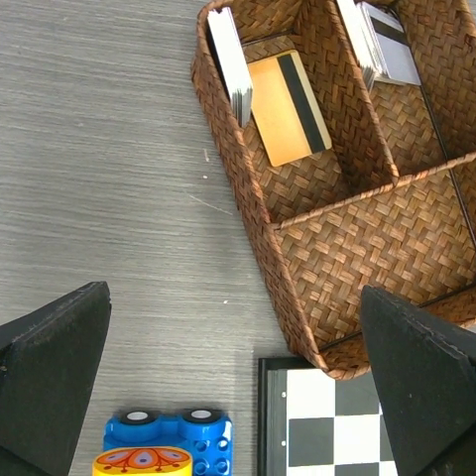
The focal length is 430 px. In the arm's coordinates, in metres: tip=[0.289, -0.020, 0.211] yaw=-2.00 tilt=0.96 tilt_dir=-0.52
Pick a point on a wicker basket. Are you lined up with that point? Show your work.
Wicker basket: pixel (400, 212)
Going straight down, the gripper lands at: (202, 282)
Gap right in the picture ≈ 0.171 m
Gap up in the picture ≈ 0.059 m
Picture right, in the arm's axes = (cos(yaw), sin(yaw)) = (cos(-2.00), sin(-2.00)) = (-0.416, -0.909)
Picture up, in the arm's axes = (-sin(yaw), cos(yaw)) = (0.909, -0.416)
Move = gap right * picture right + gap up * picture up = 0.171 * (-0.416, -0.909) + 0.059 * (0.909, -0.416) = (-0.018, -0.180) m
Target = tip + move = (0.289, -0.020) + (-0.018, -0.180) = (0.271, -0.200) m
Distance to move = sqrt((-0.018)^2 + (-0.180)^2) = 0.181 m
Lined up (within 0.02 m)? 0.181 >= 0.02, so no
